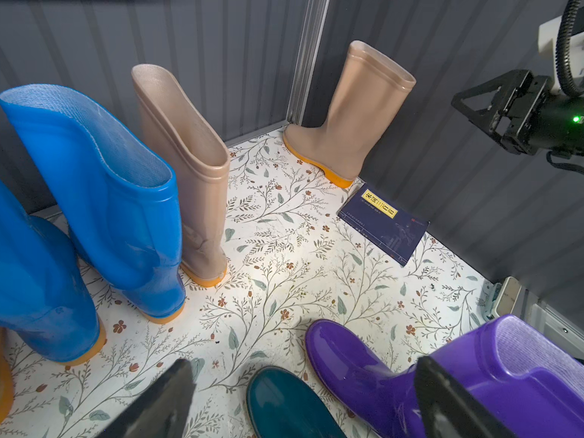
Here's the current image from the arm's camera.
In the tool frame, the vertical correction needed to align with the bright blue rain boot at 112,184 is 28mm up.
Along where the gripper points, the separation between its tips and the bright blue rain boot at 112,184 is 120mm.
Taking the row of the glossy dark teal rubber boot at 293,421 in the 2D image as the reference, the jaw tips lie above it.
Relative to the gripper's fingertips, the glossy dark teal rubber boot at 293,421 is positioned 10mm left, 239mm down and 106mm forward.
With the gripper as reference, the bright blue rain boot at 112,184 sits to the left.
